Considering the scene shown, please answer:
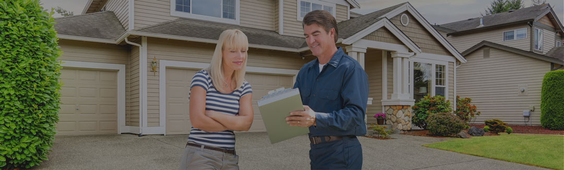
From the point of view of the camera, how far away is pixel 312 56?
1172 centimetres

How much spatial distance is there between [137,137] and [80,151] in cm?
211

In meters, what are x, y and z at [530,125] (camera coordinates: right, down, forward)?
(10.82, 1.75, 16.23)

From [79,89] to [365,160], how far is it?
7.66m

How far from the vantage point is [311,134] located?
2.03m

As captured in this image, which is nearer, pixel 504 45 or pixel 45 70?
pixel 45 70

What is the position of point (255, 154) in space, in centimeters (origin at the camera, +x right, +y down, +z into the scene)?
(-49, 126, 679)

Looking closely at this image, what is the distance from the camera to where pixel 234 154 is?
2.10 m

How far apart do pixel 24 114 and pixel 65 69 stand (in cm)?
499

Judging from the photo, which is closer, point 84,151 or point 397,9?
point 84,151

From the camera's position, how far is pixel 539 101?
16.0m

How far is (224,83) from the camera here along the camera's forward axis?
2.06 meters

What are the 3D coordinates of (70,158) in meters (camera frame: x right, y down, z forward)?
(-3.48, 1.21, 6.14)

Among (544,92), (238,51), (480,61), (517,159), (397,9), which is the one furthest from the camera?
(480,61)

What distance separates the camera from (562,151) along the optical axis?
7172mm

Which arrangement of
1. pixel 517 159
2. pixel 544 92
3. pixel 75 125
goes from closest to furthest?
pixel 517 159, pixel 75 125, pixel 544 92

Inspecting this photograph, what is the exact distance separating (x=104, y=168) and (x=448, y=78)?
39.3 ft

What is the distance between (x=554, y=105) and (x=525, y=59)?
3232 millimetres

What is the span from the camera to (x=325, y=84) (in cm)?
201

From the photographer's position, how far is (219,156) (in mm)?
2010

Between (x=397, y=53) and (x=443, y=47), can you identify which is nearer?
(x=397, y=53)

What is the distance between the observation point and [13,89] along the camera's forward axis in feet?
16.4

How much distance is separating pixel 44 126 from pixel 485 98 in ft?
58.9
